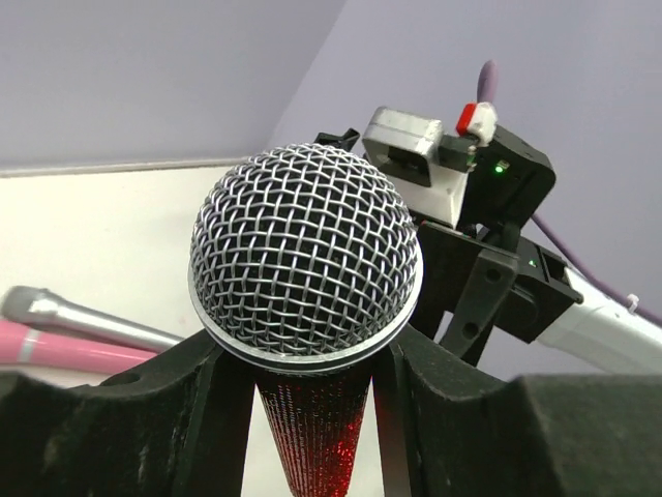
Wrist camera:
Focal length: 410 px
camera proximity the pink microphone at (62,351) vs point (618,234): The pink microphone at (62,351)
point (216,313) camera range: 9.0 cm
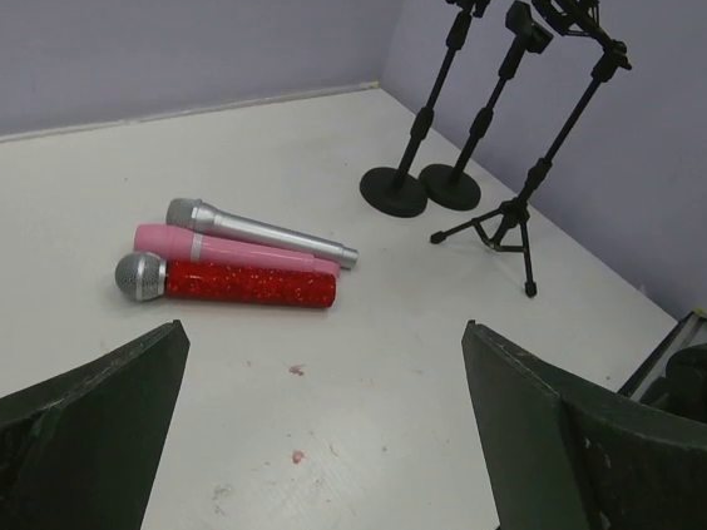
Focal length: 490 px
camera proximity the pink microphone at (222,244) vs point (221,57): The pink microphone at (222,244)
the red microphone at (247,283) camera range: 52.8 cm
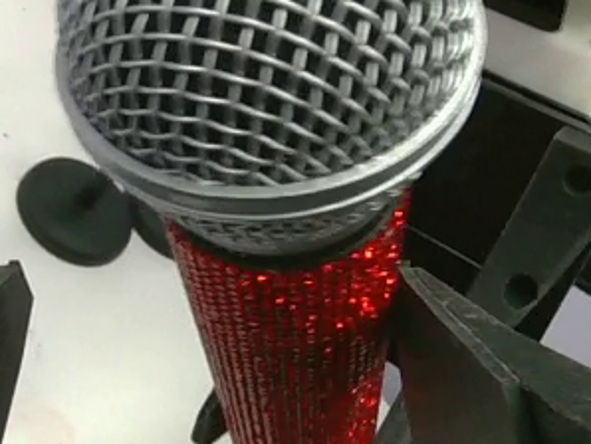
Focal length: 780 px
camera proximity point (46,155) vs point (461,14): Point (461,14)
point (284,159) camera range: 9.1 cm
